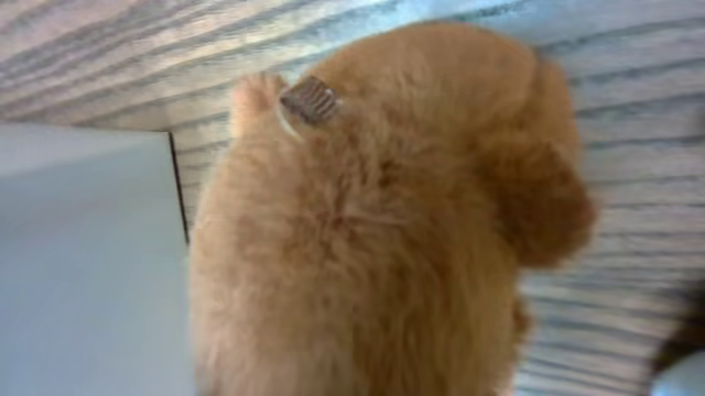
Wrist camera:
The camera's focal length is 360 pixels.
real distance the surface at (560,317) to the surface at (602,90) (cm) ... 7.3
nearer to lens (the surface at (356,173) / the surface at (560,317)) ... surface at (356,173)
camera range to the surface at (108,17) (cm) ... 12.9
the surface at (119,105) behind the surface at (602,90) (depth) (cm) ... 4.6
